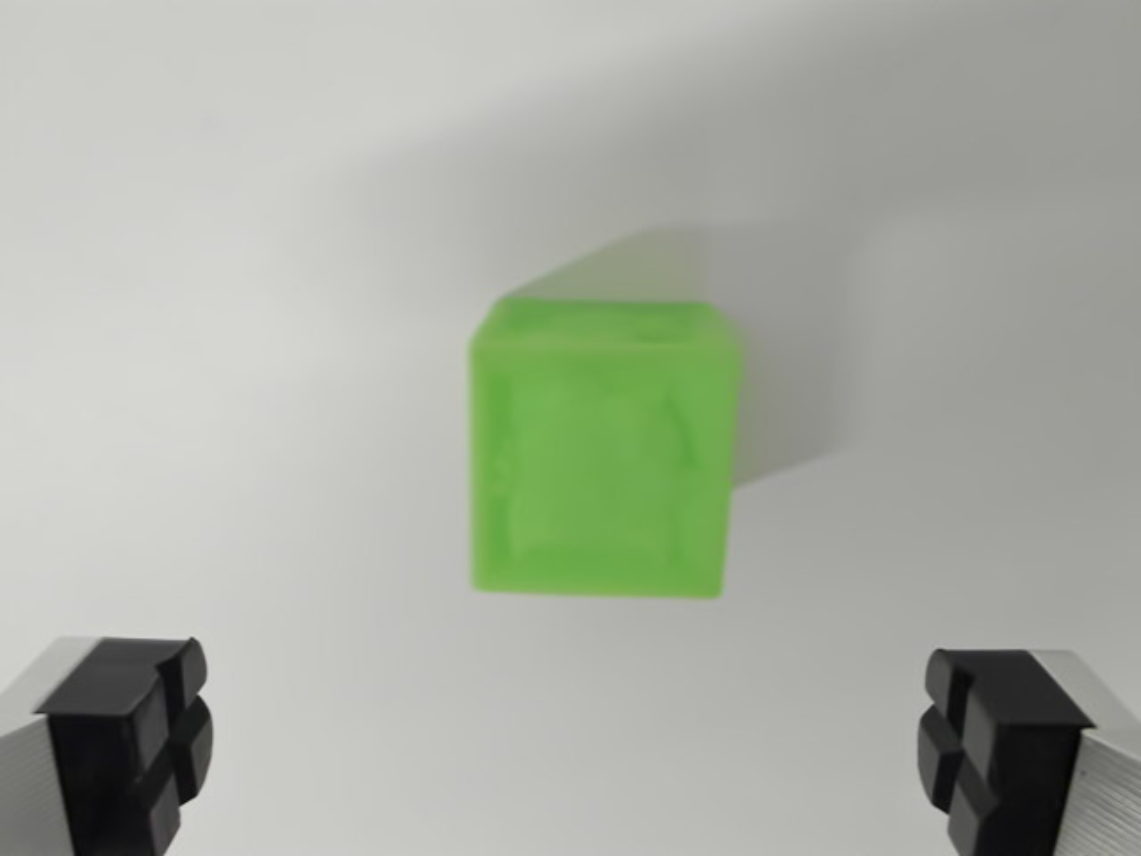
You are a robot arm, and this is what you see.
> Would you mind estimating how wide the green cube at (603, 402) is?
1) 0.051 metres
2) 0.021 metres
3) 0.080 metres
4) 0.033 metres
1
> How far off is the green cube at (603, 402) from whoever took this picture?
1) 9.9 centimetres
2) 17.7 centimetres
2
